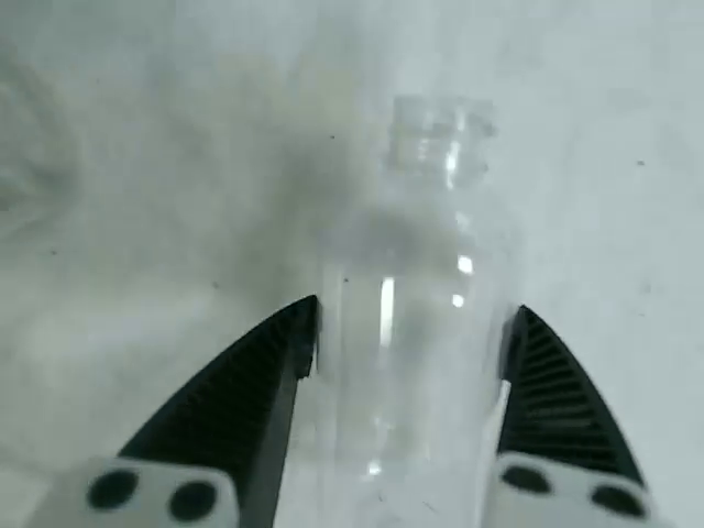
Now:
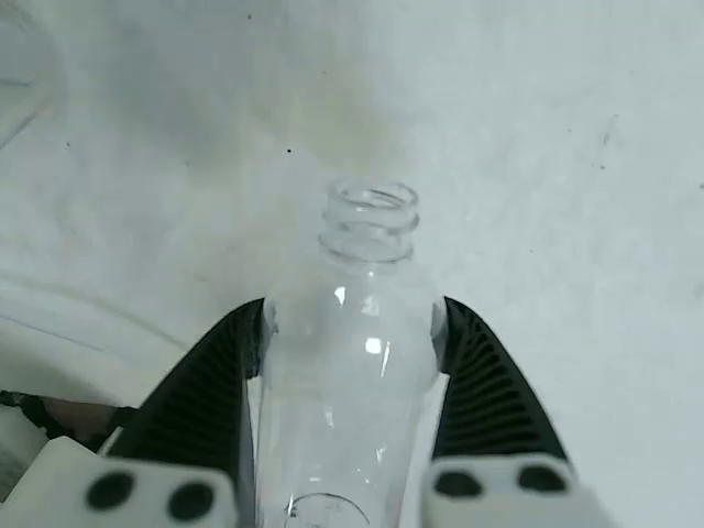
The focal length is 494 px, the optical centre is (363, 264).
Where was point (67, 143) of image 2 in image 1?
[62, 224]
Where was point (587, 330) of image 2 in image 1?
hidden
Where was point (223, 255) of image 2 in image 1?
hidden
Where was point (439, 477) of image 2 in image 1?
on the gripper
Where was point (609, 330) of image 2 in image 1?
hidden
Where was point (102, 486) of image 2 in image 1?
on the gripper
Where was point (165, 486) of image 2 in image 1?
on the gripper
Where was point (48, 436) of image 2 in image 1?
out of view
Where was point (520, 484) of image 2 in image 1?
on the gripper
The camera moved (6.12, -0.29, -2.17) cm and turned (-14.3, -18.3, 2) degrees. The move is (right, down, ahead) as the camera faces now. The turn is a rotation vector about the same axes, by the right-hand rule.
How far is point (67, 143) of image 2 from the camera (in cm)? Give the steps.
In image 1: (62, 224)
Lens distortion: small
Corrected for the turn = (62, 224) rotated by (14.3, 18.3, -2) degrees = (237, 115)
Shift in x = 237 - 67 = 170 px
Pixels from centre = 237 - 363 = -126 px
Depth = (focal length * move right - pixels from centre * move ahead) / shift = (494 * 6.12 - (-126) * (-2.17)) / 170 = (3023.28 - 273.42) / 170 = 2749.86 / 170 = 16.2 cm
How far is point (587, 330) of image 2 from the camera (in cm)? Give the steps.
In image 1: hidden, so can't triangulate
Depth: about 17.6 cm
